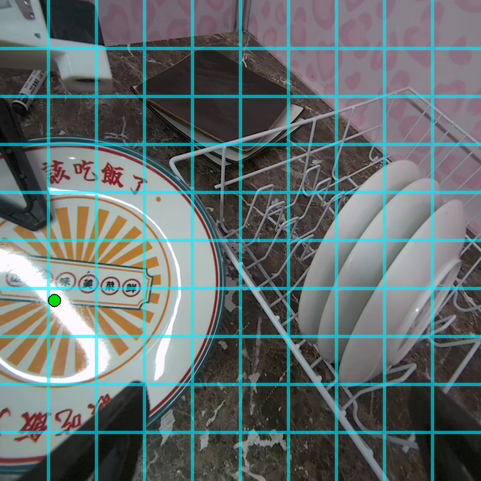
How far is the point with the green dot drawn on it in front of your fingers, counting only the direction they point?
0.090m.
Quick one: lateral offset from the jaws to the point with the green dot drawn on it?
0.153m left.
